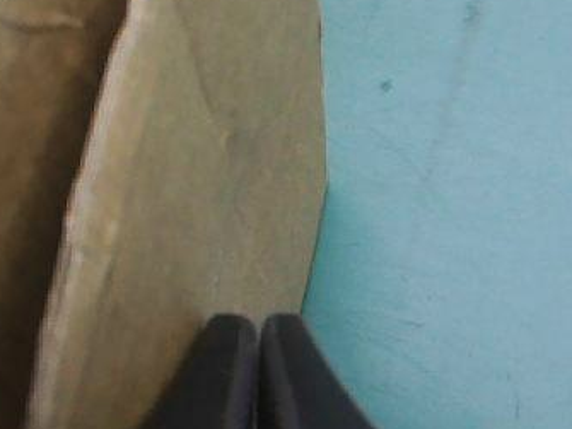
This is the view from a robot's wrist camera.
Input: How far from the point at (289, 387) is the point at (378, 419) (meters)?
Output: 0.157 m
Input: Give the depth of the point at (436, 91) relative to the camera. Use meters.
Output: 0.271 m
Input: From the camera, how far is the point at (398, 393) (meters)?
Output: 0.248 m
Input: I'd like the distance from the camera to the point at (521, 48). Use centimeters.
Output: 27.1 cm
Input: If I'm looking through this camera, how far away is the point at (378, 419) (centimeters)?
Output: 24.7 cm
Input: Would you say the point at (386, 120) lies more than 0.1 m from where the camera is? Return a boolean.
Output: True
